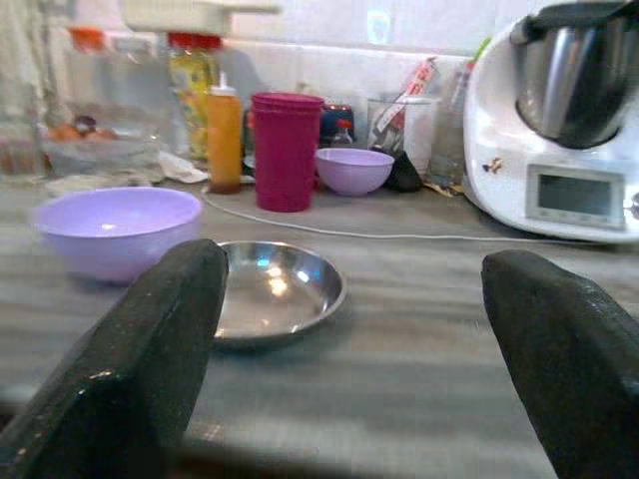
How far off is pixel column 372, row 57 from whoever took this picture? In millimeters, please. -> 786 mm
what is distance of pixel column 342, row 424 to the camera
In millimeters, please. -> 233 mm
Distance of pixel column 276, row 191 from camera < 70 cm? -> Yes
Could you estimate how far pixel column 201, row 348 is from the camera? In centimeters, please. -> 8.4 cm
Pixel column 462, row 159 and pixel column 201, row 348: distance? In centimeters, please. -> 76.7 cm
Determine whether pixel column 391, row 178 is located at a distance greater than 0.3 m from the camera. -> Yes
